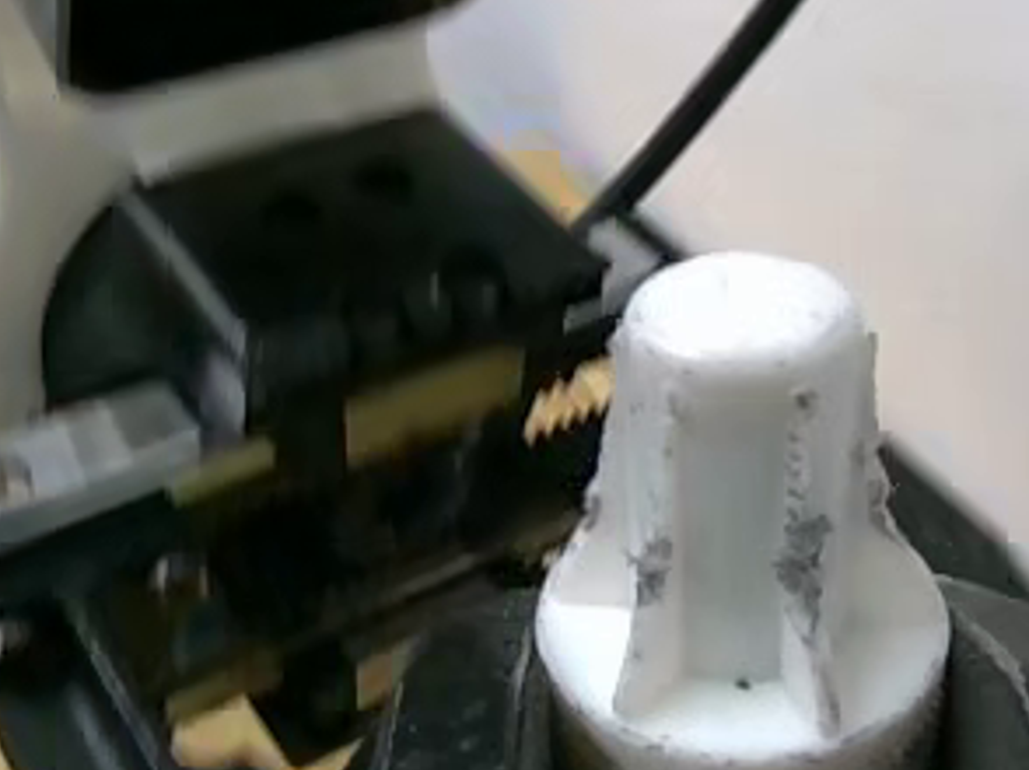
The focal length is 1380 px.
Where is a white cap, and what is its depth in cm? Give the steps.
Position in the image: (743, 628)
Endpoints: (537, 635), (937, 588)
Size in the image = sqrt((937 - 537)**2 + (635 - 588)**2) = 403 px
Actual size ~ 2.5 cm
Distance = focal length * actual size / size in the image = 1380 * 2.5 / 403 = 8.6 cm
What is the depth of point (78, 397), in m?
0.142
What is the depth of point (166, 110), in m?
0.132
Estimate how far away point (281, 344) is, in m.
0.122
